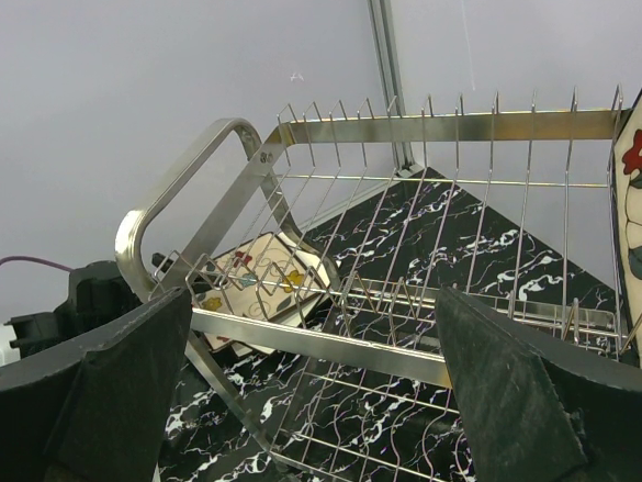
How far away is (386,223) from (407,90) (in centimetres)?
27.4

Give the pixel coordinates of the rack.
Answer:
(401, 336)

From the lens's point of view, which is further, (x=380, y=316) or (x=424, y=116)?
(x=380, y=316)

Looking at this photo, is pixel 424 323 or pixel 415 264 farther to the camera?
pixel 415 264

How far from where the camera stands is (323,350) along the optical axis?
27.0 centimetres

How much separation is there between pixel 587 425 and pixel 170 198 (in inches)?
12.75

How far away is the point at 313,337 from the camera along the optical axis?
0.27m

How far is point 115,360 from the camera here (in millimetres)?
93

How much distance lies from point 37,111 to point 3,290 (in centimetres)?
35.4

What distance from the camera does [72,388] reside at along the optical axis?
3.02 inches

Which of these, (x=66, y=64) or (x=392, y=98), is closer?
(x=66, y=64)

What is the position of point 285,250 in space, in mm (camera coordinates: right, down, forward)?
(-66, 19, 812)

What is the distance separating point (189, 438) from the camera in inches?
25.03

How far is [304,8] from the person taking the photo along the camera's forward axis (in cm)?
74.5

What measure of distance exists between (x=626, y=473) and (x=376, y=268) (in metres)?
0.72

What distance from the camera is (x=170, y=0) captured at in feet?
2.15

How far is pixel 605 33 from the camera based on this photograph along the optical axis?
45.4 cm

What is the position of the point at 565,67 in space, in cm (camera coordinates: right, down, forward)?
(29.6, -21.0, 51.7)
